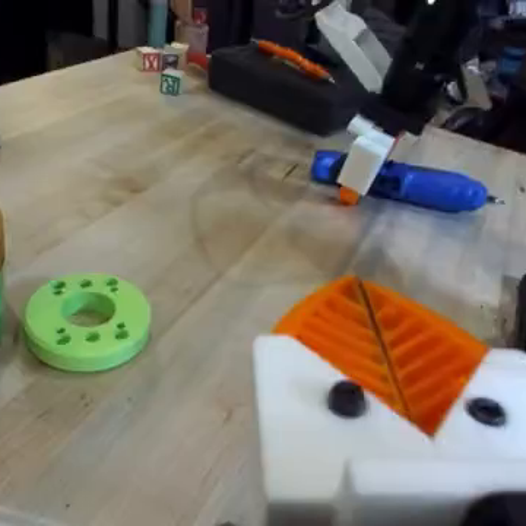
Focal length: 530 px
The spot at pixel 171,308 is 0.0 in above the table.
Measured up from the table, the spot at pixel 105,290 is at 0.8 in.
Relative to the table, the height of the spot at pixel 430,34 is 7.7 in.
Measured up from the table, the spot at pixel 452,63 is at 6.8 in.
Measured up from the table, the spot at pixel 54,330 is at 0.7 in.
